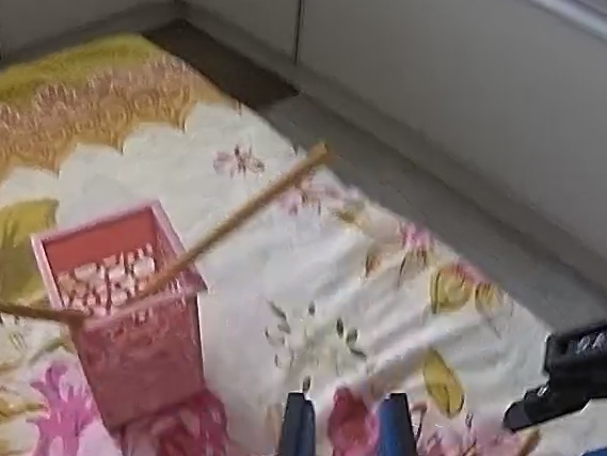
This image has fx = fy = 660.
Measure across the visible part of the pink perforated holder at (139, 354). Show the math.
Actual span ~ 11.4 cm
Edge pixels: (95, 221), (175, 403)
Span in pixels = sqrt((175 - 95)**2 + (403 - 221)**2) = 199 px
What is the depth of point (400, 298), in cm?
46.0
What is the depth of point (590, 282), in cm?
94.0
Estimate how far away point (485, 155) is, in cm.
92.4
